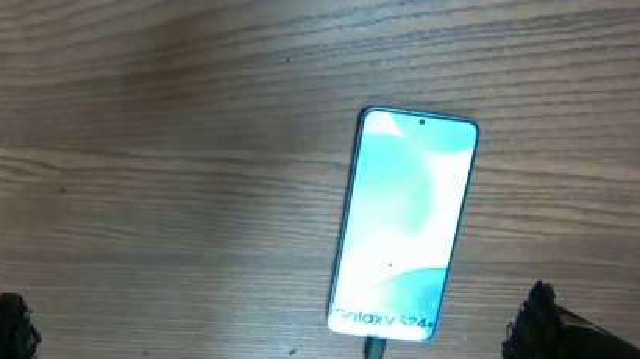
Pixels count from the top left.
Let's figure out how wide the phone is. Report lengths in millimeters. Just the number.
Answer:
75
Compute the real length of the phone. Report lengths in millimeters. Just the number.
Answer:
157
